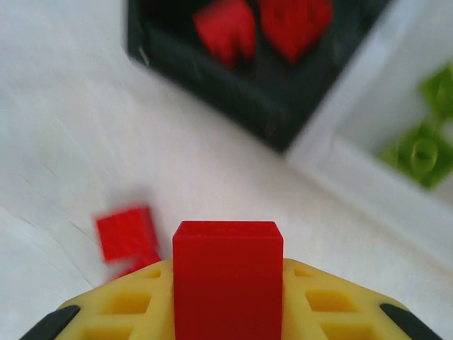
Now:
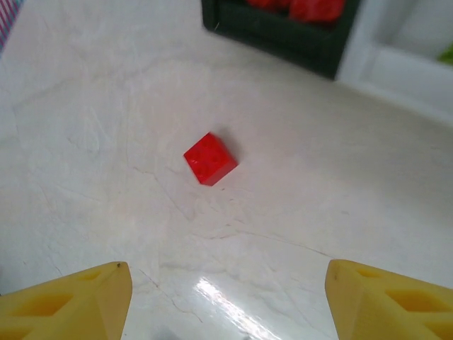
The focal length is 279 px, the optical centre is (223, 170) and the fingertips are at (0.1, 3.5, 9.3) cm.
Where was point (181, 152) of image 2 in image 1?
[93, 208]
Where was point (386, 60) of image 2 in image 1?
[338, 153]
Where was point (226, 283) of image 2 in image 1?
out of view
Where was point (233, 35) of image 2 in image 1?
[168, 73]
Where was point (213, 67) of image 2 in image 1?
[140, 99]
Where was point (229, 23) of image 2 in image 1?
[162, 58]
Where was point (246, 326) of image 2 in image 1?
out of view
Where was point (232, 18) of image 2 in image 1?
[165, 53]
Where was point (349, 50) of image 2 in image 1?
[306, 136]
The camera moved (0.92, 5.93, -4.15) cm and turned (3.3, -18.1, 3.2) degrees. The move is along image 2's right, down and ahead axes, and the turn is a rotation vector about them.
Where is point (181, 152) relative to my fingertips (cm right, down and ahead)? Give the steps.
Same point in image 1: (93, 208)
Lens distortion: small
With the camera's turn undone = (93, 208) rotated by (-3.3, 18.1, -3.2) degrees = (191, 225)
Parallax in y = 225 - 152 = 73 px
Pixels from centre = 225 - 170 = 55 px
Depth = (focal length * move down - pixels from centre * move ahead) / parallax = (279 * 5.93 - 55 * (-4.15)) / 73 = (1654.47 - (-228.25)) / 73 = 1882.72 / 73 = 25.8 cm
Right of the camera = (x - centre x) * depth / focal length = (181 - 223) * 25.8 / 279 = -3.9 cm
Down from the camera = (y - centre y) * depth / focal length = (152 - 170) * 25.8 / 279 = -1.7 cm
From the fingertips = (right, down, depth) - fingertips = (-3.9, -1.7, 25.8) - (0.1, 3.5, 9.3) = (-4.0, -5.2, 16.5) cm
If I closed now, would that point be between the fingertips? no
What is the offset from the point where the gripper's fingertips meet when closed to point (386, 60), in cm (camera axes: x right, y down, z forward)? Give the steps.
Same point in image 1: (338, 153)
Lens distortion: small
With the camera's turn undone = (338, 153) rotated by (-3.3, 18.1, -3.2) degrees = (460, 157)
Parallax in y = 157 - 60 = 97 px
Pixels from centre = 157 - 170 = -13 px
Depth = (focal length * move down - pixels from centre * move ahead) / parallax = (279 * 5.93 - (-13) * (-4.15)) / 97 = (1654.47 - 53.95) / 97 = 1600.52 / 97 = 16.5 cm
Right of the camera ~ 9.8 cm
Down from the camera ~ -6.6 cm
From the fingertips = (right, down, depth) - fingertips = (9.8, -6.6, 16.5) - (0.1, 3.5, 9.3) = (9.7, -10.1, 7.2) cm
If I closed now, would that point be between the fingertips? no
